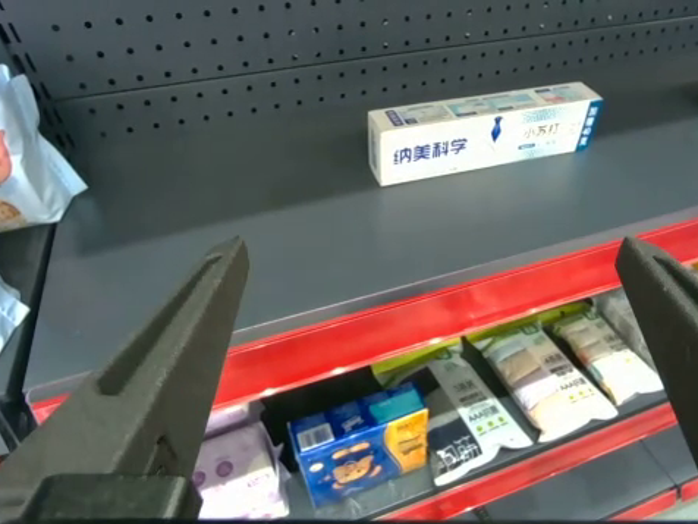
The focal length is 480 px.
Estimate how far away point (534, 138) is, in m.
0.459
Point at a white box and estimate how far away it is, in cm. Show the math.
Pixel: (486, 135)
Edges: (480, 95), (490, 166)
Size in the image = √((490 − 480)² + (166 − 95)²) = 72 px
Actual size ≈ 6.6 cm
Distance = focal length × actual size ÷ size in the image = 480 × 6.6 ÷ 72 = 44.0 cm
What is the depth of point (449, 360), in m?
0.763
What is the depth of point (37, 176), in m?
0.393
